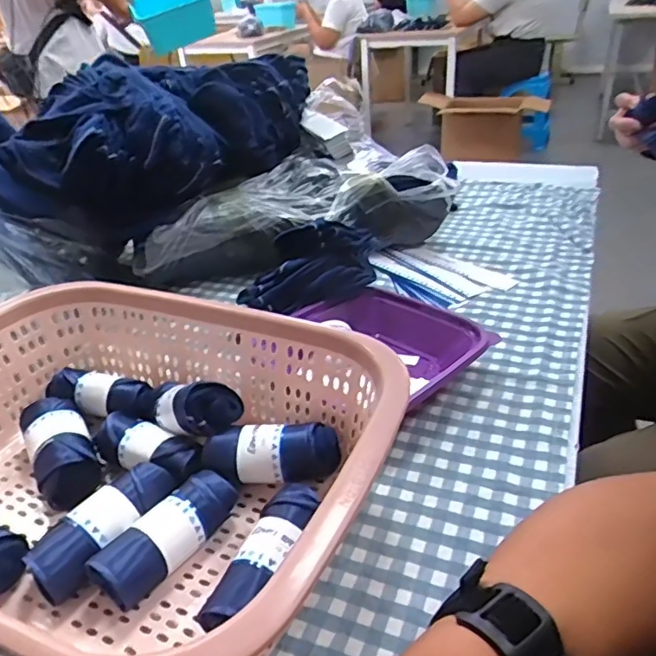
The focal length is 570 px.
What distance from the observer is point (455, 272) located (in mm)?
732

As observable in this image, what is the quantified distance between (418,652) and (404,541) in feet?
0.492

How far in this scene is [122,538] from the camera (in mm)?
357

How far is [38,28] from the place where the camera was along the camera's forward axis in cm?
187.1

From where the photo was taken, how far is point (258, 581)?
32.5cm

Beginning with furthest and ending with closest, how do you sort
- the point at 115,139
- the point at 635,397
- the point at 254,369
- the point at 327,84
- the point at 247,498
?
the point at 635,397, the point at 327,84, the point at 115,139, the point at 254,369, the point at 247,498

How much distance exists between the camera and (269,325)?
1.484 feet

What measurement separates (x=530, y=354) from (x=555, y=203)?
17.74 inches

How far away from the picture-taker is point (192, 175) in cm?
67.0

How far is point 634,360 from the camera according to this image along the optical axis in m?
1.034

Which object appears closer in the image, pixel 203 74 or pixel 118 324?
pixel 118 324

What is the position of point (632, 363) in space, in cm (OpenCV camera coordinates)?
(55.6, 6.6, 103.7)

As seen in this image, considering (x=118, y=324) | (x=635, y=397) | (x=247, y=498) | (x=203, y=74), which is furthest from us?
(x=635, y=397)

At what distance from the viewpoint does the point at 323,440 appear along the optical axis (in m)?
0.413

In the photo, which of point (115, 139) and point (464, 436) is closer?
point (464, 436)

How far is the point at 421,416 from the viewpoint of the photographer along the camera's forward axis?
0.503m

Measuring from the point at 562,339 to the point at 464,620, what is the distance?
397mm

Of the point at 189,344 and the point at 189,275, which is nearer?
the point at 189,344

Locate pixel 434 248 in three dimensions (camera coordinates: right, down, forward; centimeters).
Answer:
(14.9, -11.1, 79.9)

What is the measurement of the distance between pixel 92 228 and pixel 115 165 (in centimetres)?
10.0

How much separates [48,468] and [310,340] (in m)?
0.216

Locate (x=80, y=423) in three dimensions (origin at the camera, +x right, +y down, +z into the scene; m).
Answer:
(-0.206, 0.080, 0.472)

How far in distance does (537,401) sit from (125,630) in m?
0.370
